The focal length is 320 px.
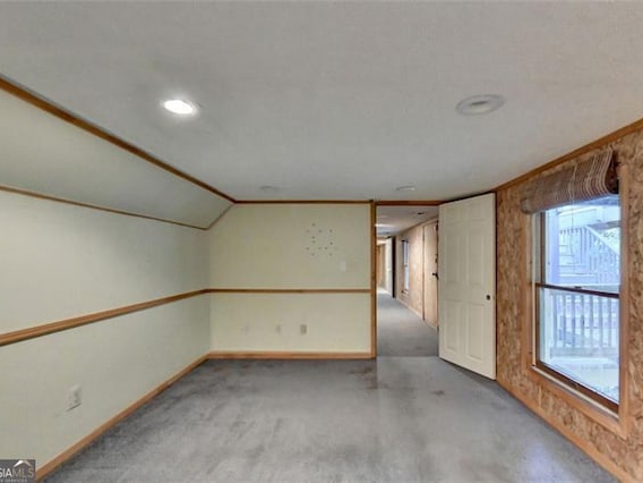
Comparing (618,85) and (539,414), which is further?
(539,414)

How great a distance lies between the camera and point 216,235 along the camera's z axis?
4210 millimetres

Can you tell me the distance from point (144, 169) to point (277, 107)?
1.40 metres

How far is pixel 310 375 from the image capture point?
350 centimetres

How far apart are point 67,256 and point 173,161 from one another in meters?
0.95

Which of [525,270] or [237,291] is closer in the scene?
[525,270]

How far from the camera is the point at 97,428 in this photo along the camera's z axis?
7.58 feet

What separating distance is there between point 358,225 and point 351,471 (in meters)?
2.77

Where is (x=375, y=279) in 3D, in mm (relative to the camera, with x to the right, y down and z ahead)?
(712, 501, 4147)

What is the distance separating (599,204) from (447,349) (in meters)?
2.44

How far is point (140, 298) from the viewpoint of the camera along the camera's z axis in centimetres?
284

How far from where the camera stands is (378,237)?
10925 mm

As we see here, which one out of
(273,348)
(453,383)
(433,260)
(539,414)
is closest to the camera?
(539,414)

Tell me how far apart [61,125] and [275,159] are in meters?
1.22

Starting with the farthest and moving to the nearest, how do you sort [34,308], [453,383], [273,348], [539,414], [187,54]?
[273,348], [453,383], [539,414], [34,308], [187,54]

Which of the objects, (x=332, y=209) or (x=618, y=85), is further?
(x=332, y=209)

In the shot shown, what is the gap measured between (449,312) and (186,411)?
3.05 meters

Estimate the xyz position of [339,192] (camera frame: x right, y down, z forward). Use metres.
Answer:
(0.20, -0.55, 3.56)

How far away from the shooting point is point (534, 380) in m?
2.63

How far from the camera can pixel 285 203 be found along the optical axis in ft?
13.7

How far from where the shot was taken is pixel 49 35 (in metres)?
1.05

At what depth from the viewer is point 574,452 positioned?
2081 millimetres

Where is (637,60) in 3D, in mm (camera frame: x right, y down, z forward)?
(1151, -656, 1126)
